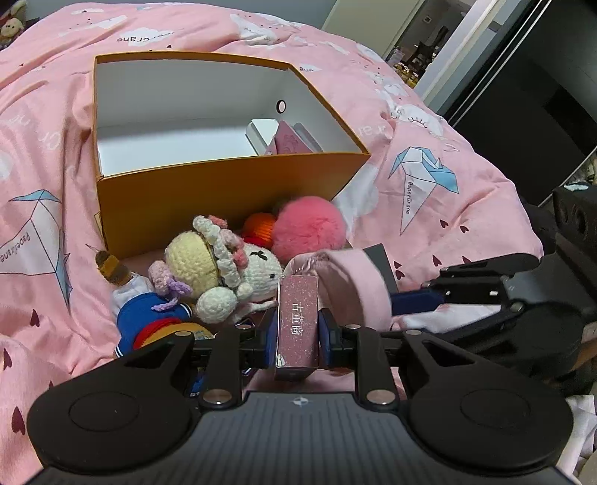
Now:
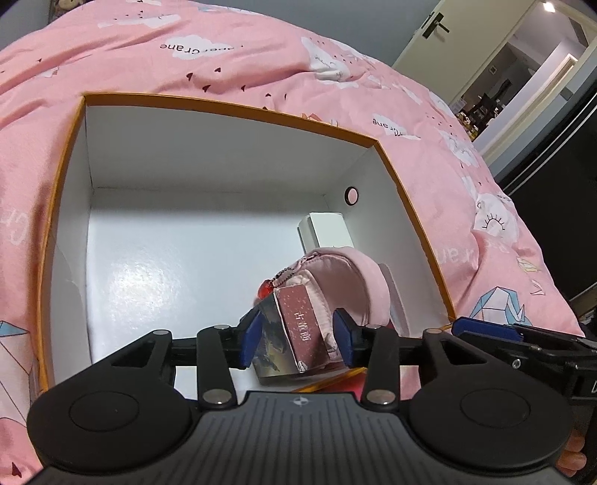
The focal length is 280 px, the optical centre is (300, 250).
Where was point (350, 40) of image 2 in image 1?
[278, 13]
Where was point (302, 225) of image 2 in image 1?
[248, 131]
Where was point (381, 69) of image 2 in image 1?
[306, 31]
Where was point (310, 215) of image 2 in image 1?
[253, 121]
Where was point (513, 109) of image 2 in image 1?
[449, 51]
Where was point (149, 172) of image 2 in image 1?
[135, 108]
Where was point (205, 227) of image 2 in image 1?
[178, 138]
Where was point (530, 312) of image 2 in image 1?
[446, 161]
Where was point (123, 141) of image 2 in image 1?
[119, 86]
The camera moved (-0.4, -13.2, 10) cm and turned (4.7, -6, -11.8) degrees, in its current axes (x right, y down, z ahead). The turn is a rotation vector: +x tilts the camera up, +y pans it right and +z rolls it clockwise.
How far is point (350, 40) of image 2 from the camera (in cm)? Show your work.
Same point in image 1: (278, 13)
Lens distortion: too large to triangulate
Depth ≈ 157.3 cm
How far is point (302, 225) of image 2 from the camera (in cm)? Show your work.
Same point in image 1: (248, 131)
Lens distortion: too large to triangulate
Depth ≈ 32.2 cm
